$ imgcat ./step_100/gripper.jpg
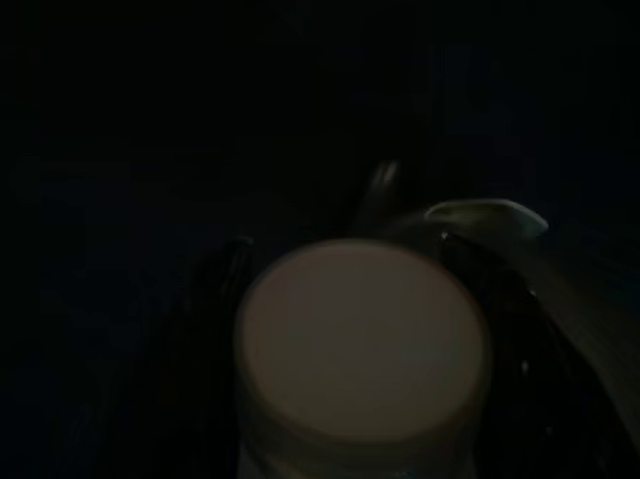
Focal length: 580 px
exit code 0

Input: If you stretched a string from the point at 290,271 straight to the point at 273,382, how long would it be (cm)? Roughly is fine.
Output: 2 centimetres
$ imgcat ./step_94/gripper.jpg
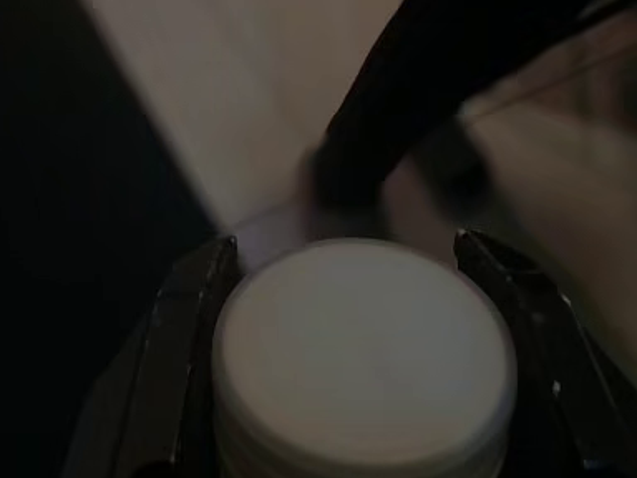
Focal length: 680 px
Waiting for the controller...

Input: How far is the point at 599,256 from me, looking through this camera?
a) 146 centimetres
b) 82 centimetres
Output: b
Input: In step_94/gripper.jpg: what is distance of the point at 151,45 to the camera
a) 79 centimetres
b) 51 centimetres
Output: a
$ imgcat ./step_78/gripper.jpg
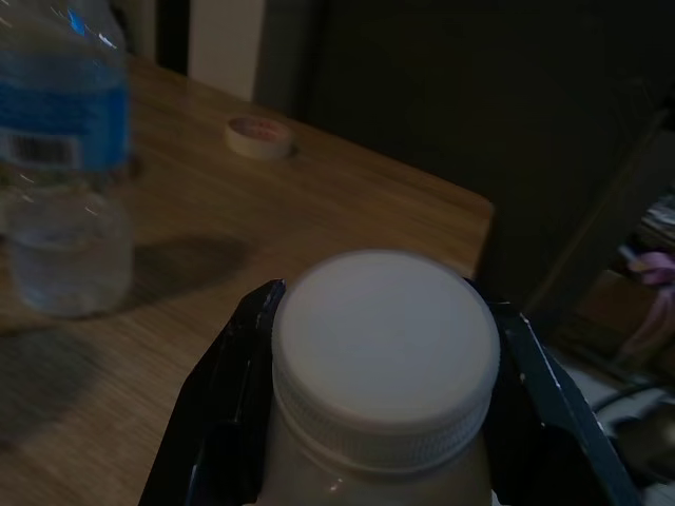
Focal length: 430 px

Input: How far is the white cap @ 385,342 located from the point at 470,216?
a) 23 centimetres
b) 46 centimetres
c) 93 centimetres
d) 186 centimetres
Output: b
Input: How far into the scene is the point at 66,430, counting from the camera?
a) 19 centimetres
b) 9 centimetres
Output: a
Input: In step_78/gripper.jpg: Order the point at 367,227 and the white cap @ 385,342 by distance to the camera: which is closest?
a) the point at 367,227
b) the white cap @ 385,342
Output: b
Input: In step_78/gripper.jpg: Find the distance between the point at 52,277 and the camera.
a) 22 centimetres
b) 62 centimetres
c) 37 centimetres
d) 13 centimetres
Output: a
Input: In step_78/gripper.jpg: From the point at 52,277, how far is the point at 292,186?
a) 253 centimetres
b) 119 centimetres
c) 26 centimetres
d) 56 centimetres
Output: c
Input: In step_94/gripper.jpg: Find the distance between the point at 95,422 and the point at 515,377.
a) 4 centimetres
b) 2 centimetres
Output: a
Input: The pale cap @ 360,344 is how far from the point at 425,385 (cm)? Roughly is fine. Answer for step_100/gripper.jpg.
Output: 1 centimetre
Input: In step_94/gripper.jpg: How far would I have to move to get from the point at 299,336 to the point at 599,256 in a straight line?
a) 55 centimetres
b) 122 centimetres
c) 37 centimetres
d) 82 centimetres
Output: d
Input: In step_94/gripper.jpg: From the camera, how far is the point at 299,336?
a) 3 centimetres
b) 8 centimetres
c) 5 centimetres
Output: b
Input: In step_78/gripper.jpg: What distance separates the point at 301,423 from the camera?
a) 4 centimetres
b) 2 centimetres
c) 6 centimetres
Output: c
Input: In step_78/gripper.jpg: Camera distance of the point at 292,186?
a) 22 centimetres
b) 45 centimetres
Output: b
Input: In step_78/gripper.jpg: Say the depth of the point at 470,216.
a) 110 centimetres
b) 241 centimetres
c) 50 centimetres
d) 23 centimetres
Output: c
